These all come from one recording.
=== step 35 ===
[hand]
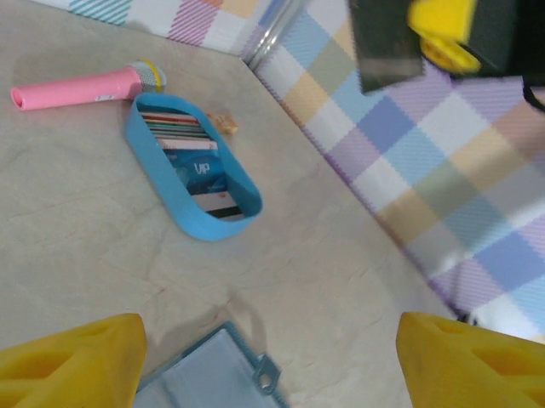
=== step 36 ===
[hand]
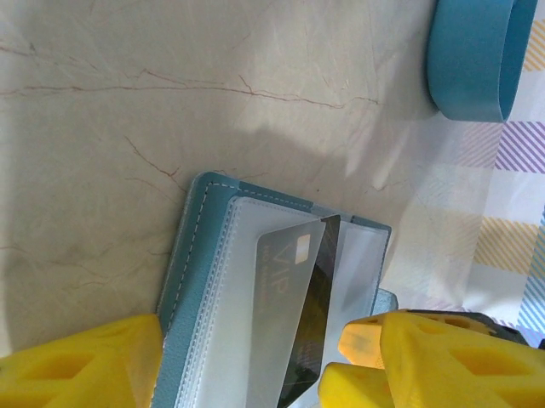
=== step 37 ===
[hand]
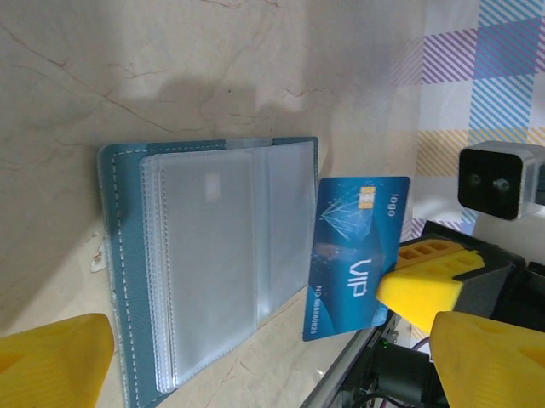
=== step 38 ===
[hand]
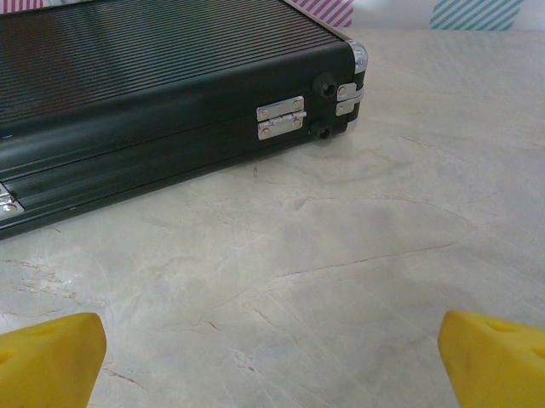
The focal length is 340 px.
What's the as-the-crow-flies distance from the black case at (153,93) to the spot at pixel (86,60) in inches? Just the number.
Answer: 2.6
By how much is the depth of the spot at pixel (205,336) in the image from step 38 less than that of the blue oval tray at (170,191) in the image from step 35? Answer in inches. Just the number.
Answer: 6.9
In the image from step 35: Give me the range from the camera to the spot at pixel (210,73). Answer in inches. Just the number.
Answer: 24.6
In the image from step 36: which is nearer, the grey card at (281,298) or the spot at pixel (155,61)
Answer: spot at pixel (155,61)
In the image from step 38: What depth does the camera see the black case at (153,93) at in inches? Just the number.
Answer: 7.0
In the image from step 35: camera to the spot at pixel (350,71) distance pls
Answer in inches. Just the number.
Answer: 28.1
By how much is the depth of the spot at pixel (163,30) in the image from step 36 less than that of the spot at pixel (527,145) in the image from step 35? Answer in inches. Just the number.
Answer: 19.2
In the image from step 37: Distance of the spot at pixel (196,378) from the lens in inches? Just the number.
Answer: 6.2
